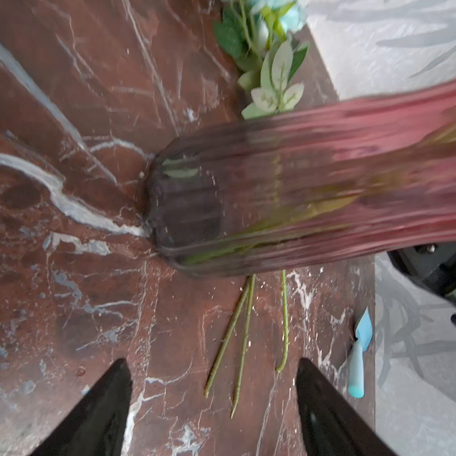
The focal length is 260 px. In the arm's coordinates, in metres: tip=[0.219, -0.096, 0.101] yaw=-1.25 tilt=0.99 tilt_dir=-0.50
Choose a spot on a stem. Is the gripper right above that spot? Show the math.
Stem: at (286, 330)
Spot straight below the gripper: (95, 333)
Error right in the picture ~ 0.242 m
Error up in the picture ~ -0.037 m
Picture right, in the arm's axes = (cos(yaw), sin(yaw)) = (cos(-1.25), sin(-1.25)) = (0.315, -0.949)
Picture up, in the arm's axes = (-sin(yaw), cos(yaw)) = (0.949, 0.315)
Move = error right * picture right + error up * picture up = 0.242 * (0.315, -0.949) + (-0.037) * (0.949, 0.315) = (0.041, -0.241) m
Target = tip + move = (0.219, -0.096) + (0.041, -0.241) = (0.260, -0.337) m
Distance to move = sqrt(0.041**2 + (-0.241)**2) = 0.244 m
Lined up (within 0.02 m)? 0.244 >= 0.02, so no
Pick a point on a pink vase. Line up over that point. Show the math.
Pink vase: at (450, 162)
Spot straight below the gripper: (95, 333)
Error right in the picture ~ 0.038 m
Error up in the picture ~ 0.069 m
Picture right, in the arm's axes = (cos(yaw), sin(yaw)) = (cos(-1.25), sin(-1.25)) = (0.315, -0.949)
Picture up, in the arm's axes = (-sin(yaw), cos(yaw)) = (0.949, 0.315)
Move = error right * picture right + error up * picture up = 0.038 * (0.315, -0.949) + 0.069 * (0.949, 0.315) = (0.077, -0.014) m
Target = tip + move = (0.219, -0.096) + (0.077, -0.014) = (0.296, -0.110) m
Distance to move = sqrt(0.077**2 + (-0.014)**2) = 0.078 m
Already lined up (within 0.02 m)? 0.078 >= 0.02, so no
